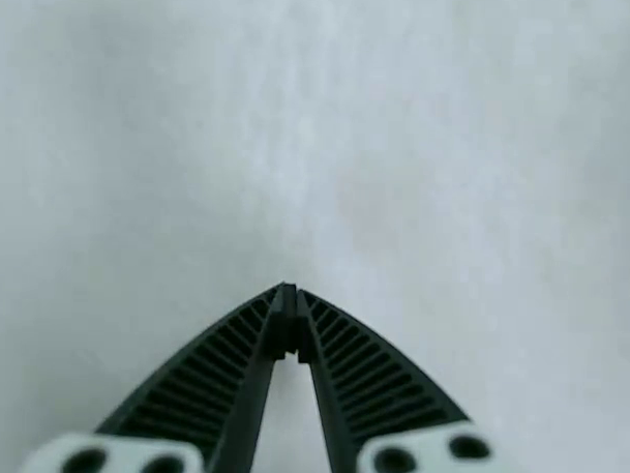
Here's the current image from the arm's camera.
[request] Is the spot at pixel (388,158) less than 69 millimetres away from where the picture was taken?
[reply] no
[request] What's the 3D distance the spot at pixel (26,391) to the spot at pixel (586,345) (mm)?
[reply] Roughly 181 millimetres in a straight line.
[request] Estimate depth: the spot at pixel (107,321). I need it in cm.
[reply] Looks like 15.9 centimetres.
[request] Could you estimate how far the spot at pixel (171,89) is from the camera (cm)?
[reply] About 15.8 centimetres.
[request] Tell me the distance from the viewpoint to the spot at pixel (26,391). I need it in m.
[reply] It's roughly 0.165 metres from the lens.
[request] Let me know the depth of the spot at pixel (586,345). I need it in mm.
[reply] 130 millimetres from the camera.
